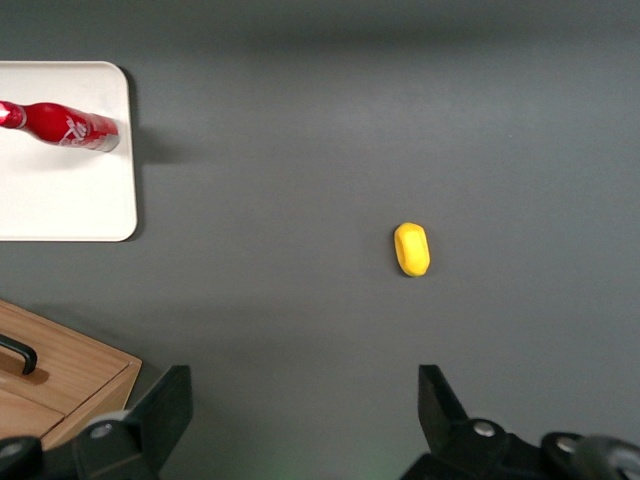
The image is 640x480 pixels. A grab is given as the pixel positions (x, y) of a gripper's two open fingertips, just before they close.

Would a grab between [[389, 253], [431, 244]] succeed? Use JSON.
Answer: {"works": true}

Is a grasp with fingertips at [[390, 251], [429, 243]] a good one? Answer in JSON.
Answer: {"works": true}

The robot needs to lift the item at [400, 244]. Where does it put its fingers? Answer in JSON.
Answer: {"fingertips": [[389, 252], [430, 243]]}

